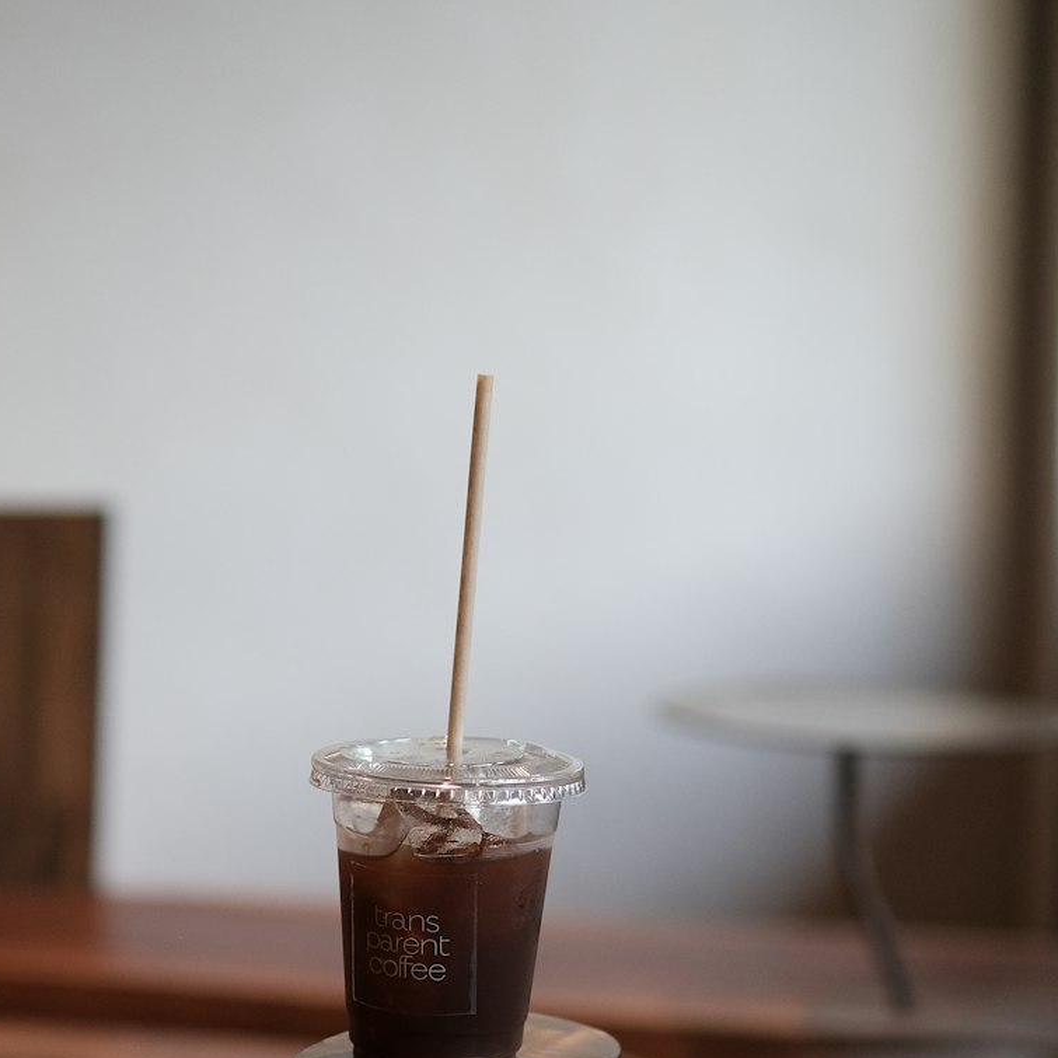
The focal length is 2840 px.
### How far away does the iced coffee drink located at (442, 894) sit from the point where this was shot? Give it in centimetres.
96.3

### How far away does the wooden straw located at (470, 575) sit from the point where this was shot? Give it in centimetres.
93.3

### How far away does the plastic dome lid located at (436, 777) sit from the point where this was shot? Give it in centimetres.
96.7

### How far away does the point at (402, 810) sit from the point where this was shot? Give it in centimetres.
96.6

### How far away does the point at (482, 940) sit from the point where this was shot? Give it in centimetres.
96.7

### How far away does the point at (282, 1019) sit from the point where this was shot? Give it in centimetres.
220.7

